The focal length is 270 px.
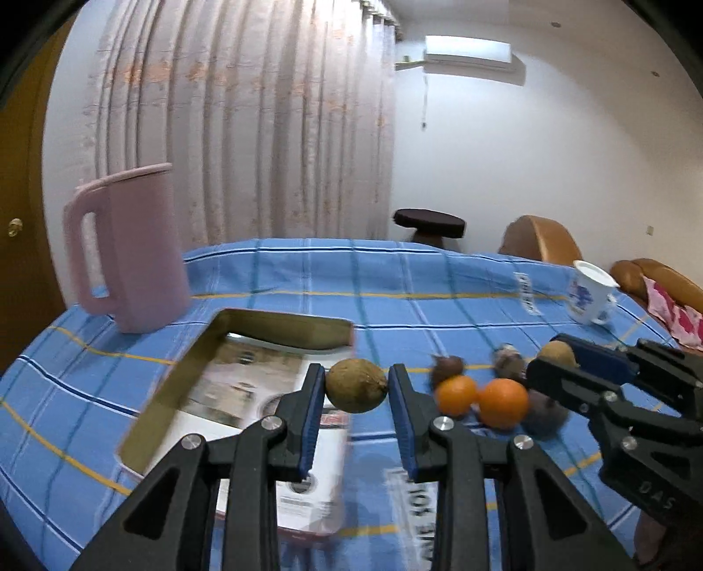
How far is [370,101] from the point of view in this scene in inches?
68.41

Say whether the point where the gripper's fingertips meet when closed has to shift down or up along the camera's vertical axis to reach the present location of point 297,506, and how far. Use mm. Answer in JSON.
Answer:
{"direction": "down", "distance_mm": 102}

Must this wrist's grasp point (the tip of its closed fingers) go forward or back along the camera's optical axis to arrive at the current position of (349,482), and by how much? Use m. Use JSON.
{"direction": "forward", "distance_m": 0.033}

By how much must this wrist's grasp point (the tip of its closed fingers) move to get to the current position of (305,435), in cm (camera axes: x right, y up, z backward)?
(-1.5, -0.6, 5.6)

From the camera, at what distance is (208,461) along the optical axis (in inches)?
2.42

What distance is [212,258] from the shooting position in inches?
16.18

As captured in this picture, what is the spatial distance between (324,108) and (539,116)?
2080 millimetres

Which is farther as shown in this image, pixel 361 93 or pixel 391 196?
pixel 391 196

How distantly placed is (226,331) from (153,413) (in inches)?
5.46

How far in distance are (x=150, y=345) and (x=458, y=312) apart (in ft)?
1.405

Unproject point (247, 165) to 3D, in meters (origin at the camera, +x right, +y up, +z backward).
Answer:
(-0.489, 0.630, -1.056)

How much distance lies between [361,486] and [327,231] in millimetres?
1779

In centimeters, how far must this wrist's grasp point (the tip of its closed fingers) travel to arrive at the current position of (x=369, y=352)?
16.7

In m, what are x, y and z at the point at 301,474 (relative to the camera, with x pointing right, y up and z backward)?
(-0.015, -0.049, -0.065)

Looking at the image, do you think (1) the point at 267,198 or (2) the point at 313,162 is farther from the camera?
(2) the point at 313,162

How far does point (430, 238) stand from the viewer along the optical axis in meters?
2.121

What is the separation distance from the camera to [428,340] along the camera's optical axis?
321 mm

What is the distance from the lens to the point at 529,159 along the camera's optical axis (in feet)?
6.282

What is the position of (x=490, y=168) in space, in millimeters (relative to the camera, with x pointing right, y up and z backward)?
(1300, 1286, -2110)

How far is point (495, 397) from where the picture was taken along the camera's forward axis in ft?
0.635

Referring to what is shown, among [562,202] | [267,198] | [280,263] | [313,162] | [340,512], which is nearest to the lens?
[340,512]

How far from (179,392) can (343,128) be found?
188.7 centimetres

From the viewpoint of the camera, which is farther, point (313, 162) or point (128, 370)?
point (313, 162)

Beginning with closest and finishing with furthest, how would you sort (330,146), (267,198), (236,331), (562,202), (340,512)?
(340,512) → (236,331) → (267,198) → (330,146) → (562,202)

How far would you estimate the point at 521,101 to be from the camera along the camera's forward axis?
1655 millimetres

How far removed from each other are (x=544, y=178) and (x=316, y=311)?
2.745m

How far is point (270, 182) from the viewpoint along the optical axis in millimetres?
1237
